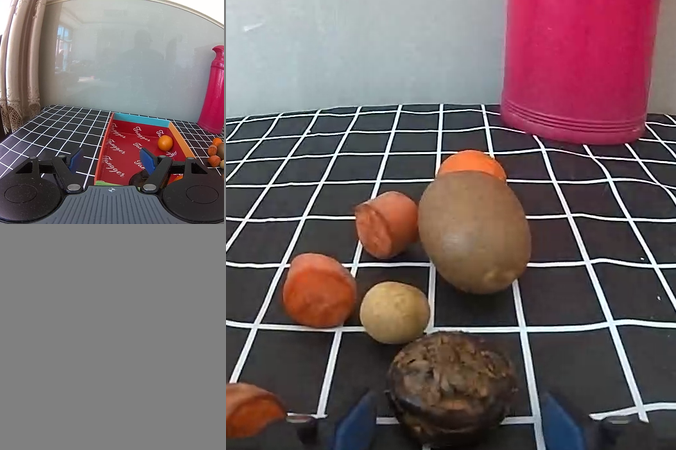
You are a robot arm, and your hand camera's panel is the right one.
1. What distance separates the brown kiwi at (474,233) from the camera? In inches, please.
Looks like 7.6 inches.
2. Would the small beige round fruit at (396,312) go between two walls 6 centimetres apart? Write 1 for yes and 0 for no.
1
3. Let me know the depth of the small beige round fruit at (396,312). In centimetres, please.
17.5 centimetres.
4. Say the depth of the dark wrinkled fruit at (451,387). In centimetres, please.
Around 12.9 centimetres.
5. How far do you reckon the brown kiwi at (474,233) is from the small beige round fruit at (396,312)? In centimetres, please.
~4.7 centimetres
